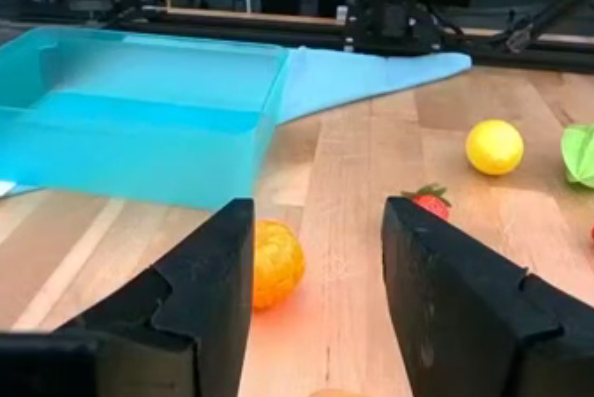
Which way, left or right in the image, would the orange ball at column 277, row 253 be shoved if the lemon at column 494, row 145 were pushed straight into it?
left
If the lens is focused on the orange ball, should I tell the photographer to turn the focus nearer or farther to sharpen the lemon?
farther
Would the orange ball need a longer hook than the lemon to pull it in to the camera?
no
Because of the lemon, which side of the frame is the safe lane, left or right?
left
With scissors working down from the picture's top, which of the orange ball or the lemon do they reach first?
the lemon
